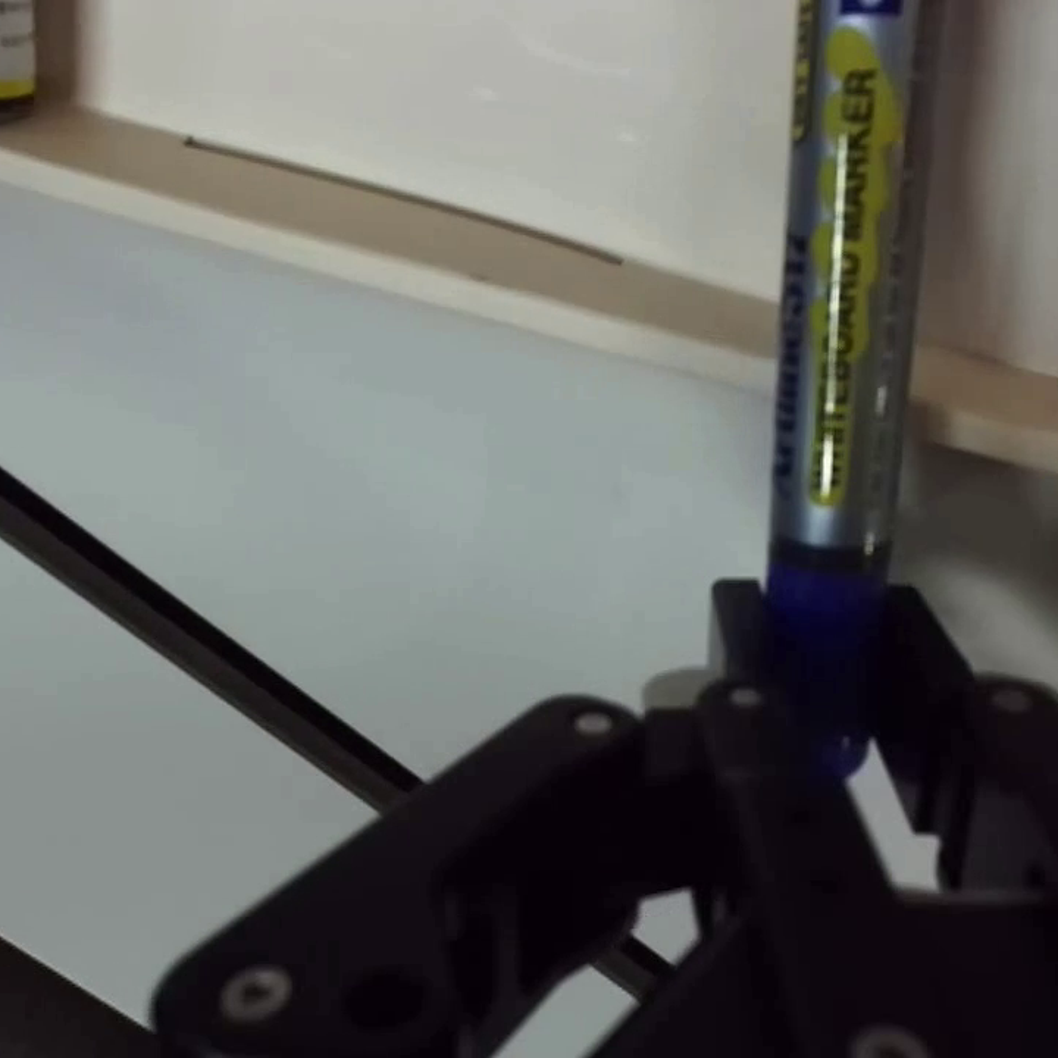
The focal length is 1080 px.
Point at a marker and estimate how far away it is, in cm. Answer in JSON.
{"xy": [814, 597], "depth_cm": 15.4}
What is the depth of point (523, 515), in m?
0.222
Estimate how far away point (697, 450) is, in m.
0.206
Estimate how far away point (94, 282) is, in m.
0.211
